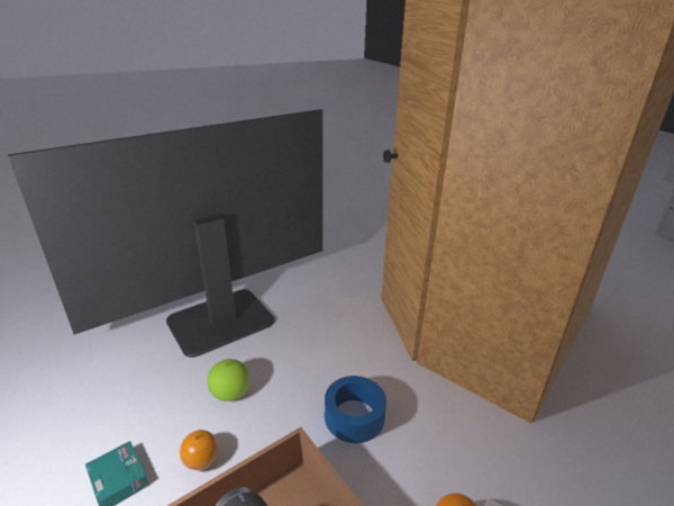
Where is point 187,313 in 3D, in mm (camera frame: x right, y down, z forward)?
(-362, 145, 1071)

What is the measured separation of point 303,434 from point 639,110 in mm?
648

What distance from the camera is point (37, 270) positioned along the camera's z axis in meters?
1.237

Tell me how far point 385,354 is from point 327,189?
939 millimetres

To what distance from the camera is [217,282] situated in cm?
97.0

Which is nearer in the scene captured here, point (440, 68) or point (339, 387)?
point (440, 68)

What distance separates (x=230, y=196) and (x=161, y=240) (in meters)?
0.165

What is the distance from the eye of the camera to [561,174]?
0.623 m

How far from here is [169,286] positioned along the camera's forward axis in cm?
93.5

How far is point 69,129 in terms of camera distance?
8.014 ft

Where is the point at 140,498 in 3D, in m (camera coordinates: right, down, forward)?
(-0.306, 0.383, 0.693)

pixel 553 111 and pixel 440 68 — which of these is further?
pixel 440 68

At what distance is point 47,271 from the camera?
1233mm

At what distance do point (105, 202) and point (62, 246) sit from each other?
0.346 feet

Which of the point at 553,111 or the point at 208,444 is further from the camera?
the point at 208,444

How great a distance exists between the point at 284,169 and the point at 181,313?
431 mm

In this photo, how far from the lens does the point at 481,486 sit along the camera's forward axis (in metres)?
0.722

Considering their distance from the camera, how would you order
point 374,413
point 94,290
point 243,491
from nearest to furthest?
point 243,491, point 374,413, point 94,290

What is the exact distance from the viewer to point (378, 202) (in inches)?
65.62

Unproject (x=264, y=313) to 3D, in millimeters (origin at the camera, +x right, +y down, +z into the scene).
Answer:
(-176, 145, 1076)

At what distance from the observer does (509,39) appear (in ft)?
1.957

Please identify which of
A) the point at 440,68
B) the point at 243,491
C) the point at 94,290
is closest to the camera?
the point at 243,491

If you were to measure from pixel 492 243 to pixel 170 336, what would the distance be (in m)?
0.726
